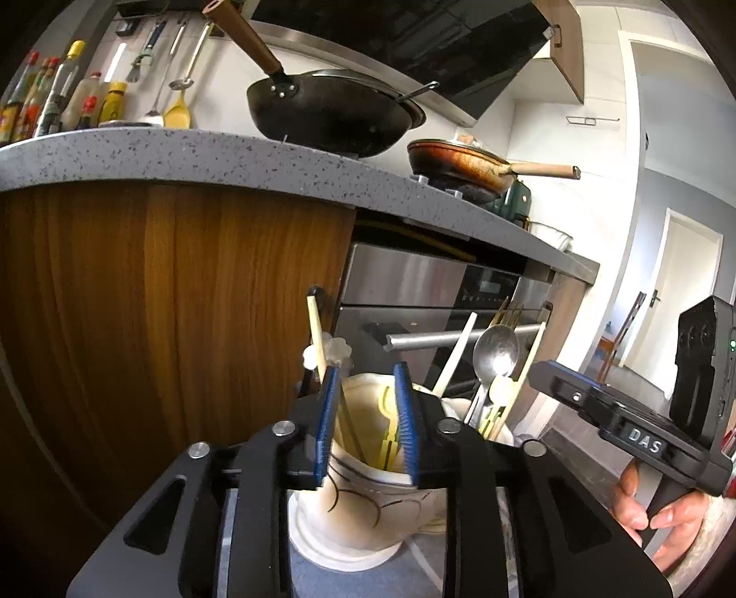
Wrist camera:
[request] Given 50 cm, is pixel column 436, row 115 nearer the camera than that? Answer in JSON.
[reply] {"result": false}
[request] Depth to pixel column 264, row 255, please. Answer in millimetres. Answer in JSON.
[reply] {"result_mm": 262}
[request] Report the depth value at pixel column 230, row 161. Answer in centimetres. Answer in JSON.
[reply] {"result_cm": 18.5}
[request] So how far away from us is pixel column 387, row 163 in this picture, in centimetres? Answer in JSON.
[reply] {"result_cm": 87.7}
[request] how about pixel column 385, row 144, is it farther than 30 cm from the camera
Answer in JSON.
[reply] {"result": true}
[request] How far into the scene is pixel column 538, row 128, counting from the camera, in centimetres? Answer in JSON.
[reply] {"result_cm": 95.7}
